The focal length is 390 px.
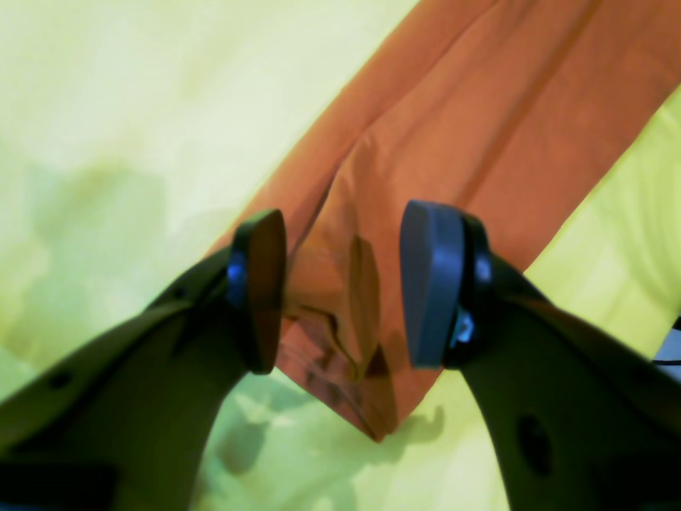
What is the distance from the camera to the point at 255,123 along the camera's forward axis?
16.9 centimetres

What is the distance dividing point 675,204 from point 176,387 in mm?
281

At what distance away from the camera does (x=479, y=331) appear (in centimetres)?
8.7

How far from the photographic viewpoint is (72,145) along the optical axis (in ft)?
0.504

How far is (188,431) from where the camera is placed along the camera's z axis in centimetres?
8.3

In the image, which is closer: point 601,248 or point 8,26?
point 8,26

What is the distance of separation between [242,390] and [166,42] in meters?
0.149

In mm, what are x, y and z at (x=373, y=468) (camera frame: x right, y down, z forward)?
(16, 102, 182)

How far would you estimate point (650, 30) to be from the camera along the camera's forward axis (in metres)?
0.218

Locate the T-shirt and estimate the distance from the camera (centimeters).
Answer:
(494, 106), 19.4 centimeters

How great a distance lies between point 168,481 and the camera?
7.6 centimetres

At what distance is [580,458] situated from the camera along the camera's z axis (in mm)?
60

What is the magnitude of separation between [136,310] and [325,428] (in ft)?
0.315

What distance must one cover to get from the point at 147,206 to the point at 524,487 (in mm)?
157

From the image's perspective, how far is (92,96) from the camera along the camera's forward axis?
15.5 centimetres

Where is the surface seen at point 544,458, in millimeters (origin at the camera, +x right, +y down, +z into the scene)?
(37, 37, 68)

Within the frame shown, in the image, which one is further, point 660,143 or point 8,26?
point 660,143
